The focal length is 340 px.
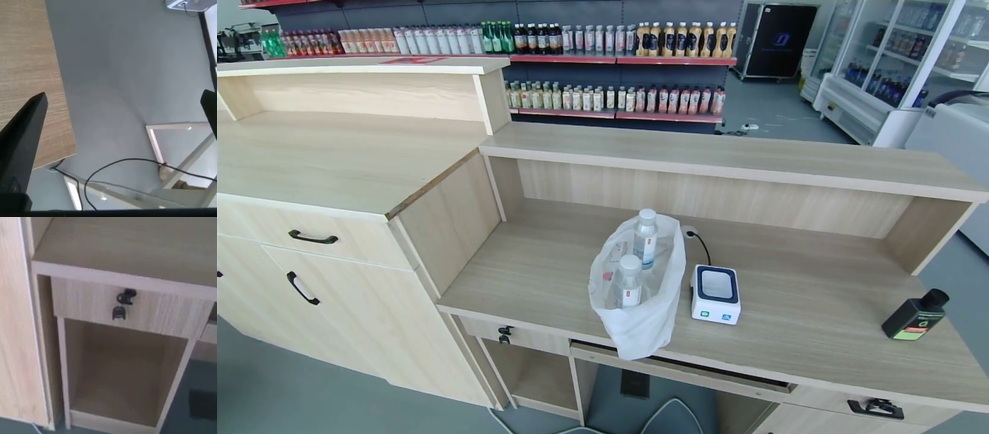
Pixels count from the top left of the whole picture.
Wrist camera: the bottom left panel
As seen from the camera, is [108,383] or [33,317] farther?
[108,383]

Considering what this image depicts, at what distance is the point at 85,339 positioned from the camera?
0.938 m

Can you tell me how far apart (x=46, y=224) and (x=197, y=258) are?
25.6 centimetres

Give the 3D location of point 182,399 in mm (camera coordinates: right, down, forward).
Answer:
(223, 229, 1075)

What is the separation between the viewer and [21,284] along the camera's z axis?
571 mm

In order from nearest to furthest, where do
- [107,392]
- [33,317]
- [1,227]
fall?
[1,227], [33,317], [107,392]

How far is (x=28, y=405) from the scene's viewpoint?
0.868m

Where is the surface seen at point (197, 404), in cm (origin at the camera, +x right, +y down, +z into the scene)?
(26.7, 24.2, 106.3)

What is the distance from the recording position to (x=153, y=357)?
3.410ft

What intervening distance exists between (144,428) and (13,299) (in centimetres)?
51.9

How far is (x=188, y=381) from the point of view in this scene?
1.114m

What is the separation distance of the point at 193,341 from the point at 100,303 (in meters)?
0.187

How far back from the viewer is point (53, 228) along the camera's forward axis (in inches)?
23.26

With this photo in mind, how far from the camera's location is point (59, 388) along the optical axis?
0.875 m

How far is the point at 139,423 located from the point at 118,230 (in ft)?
1.733

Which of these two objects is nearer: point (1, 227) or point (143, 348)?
point (1, 227)

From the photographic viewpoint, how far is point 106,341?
41.81 inches
